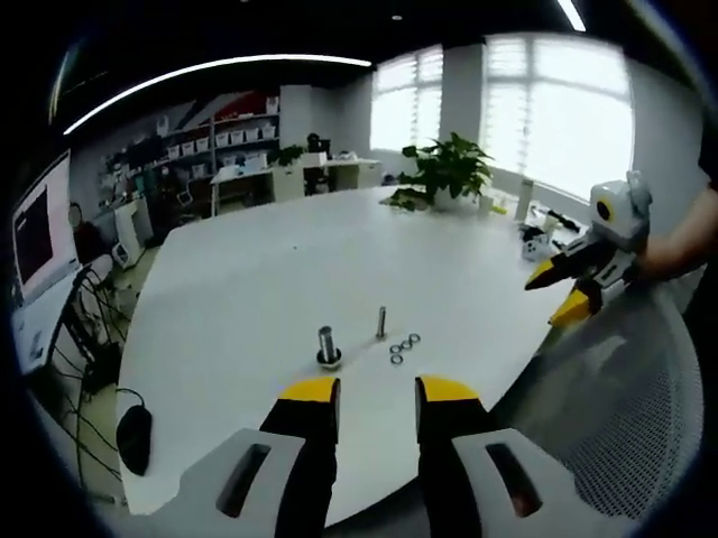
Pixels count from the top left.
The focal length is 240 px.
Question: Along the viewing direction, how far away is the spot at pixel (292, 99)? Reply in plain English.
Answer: Somewhere near 3.72 m.

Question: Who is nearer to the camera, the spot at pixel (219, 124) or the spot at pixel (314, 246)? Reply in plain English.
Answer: The spot at pixel (314, 246) is nearer.

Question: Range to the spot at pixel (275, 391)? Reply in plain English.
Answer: 0.27 m or so.

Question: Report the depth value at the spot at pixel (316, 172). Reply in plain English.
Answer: Roughly 3.57 m.

